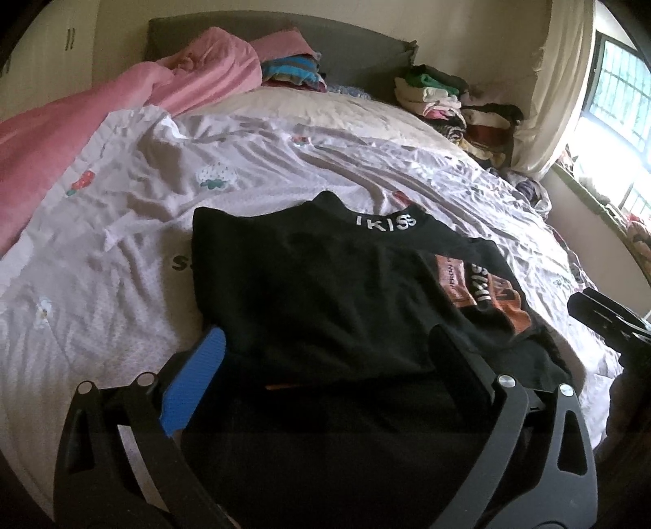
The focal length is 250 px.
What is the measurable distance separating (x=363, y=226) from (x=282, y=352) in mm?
177

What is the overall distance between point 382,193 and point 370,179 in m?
0.068

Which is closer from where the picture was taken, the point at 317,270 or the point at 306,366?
the point at 306,366

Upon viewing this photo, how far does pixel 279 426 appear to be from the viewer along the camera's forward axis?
12.3 cm

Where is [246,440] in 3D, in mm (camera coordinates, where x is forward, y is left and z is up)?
(111, 45, -103)

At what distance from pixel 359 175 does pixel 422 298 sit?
0.811 feet

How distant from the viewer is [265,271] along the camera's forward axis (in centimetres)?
19.2

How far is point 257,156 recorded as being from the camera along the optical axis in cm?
37.8

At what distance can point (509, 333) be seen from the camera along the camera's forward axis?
197 mm

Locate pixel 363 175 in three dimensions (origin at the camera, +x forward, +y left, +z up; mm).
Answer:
(420, -67, 148)

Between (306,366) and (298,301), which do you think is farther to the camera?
(298,301)

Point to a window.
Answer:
(619, 90)

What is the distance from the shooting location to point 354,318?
182mm

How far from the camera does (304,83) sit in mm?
1267

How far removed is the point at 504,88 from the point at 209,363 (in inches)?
99.50

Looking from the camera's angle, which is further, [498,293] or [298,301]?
[498,293]

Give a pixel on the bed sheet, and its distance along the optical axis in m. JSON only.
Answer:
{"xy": [122, 285], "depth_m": 0.167}

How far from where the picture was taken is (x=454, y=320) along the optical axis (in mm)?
206

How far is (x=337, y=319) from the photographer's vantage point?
178mm
